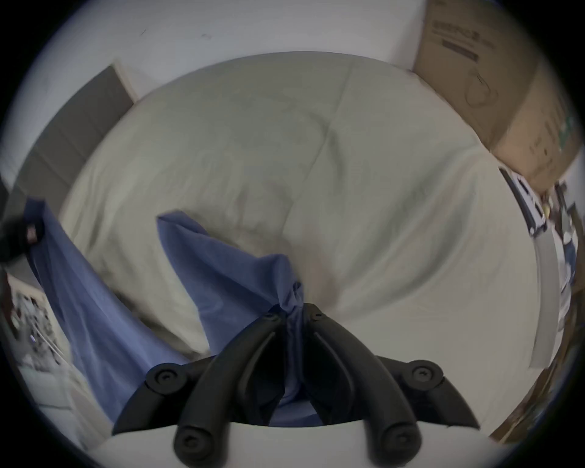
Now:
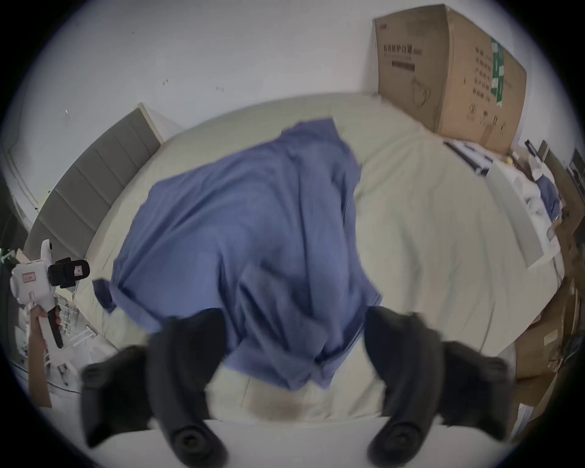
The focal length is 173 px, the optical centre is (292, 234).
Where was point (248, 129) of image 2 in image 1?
[221, 89]
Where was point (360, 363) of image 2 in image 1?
out of view
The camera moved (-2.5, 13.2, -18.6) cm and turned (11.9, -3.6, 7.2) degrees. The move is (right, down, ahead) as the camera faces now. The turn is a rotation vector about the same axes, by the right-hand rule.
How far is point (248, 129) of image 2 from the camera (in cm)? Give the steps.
In image 1: (221, 89)
Lens distortion: too large to triangulate
Depth ≈ 55.6 cm
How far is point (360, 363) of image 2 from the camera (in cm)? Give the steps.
In image 1: out of view, so can't triangulate
Depth ≈ 15.4 cm
